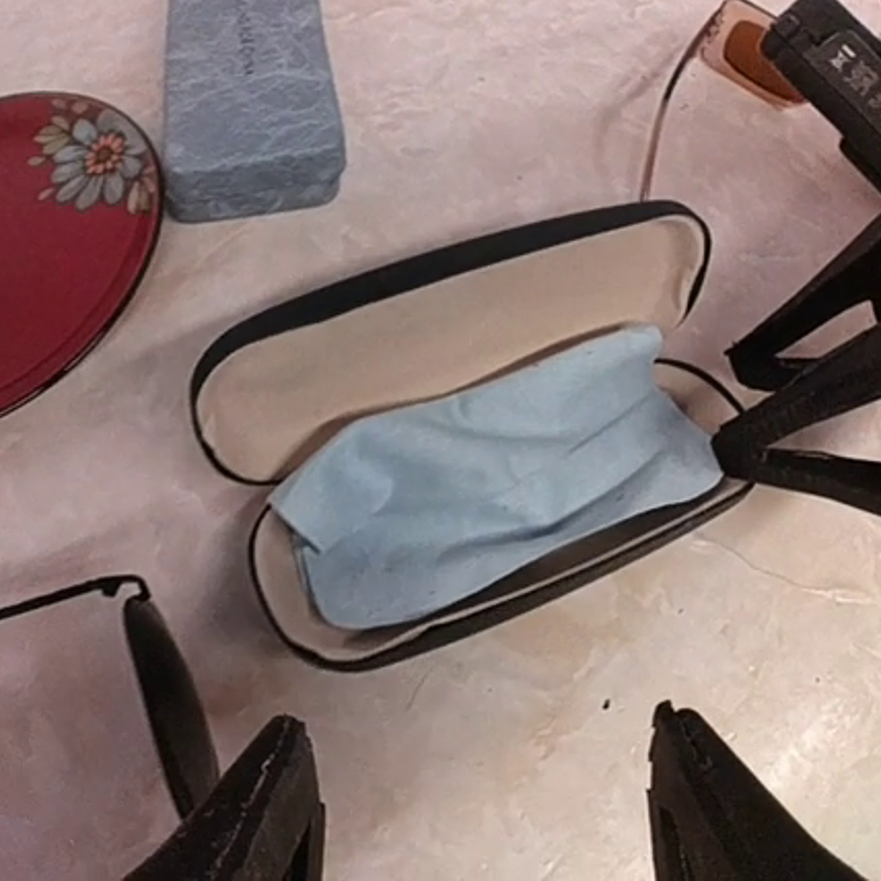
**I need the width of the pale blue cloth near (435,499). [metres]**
About 0.053 m.

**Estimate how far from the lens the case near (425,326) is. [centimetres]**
About 19.6 cm.

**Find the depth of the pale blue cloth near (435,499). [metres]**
About 0.206 m.

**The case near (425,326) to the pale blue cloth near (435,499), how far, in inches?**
About 1.9 in.

